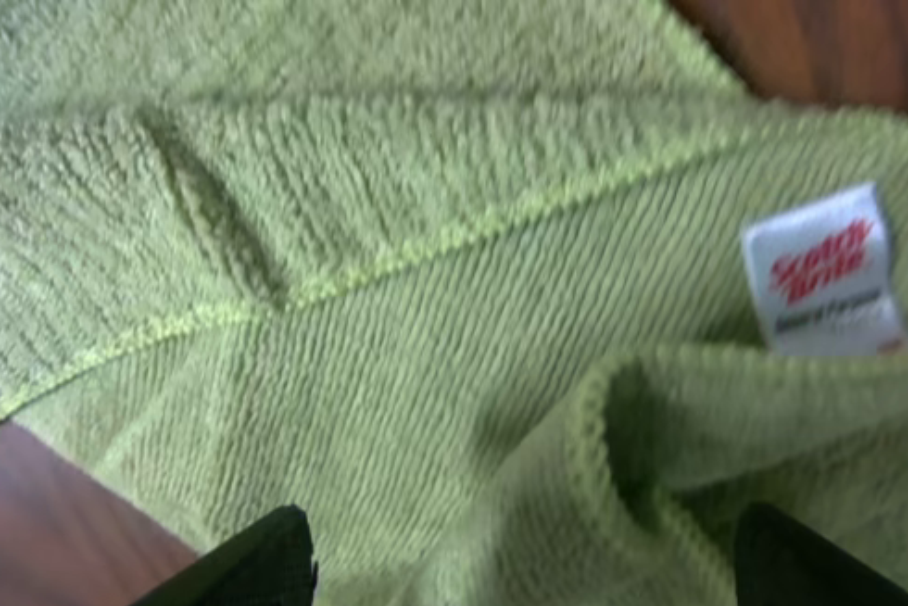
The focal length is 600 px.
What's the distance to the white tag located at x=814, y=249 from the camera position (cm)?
9.7 centimeters

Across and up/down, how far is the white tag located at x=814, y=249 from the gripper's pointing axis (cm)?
right by 4.9 centimeters, then up by 4.3 centimeters

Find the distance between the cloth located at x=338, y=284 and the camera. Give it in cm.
11.4 centimeters

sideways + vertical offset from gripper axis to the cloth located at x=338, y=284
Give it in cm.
left by 3.4 centimeters, then up by 3.2 centimeters

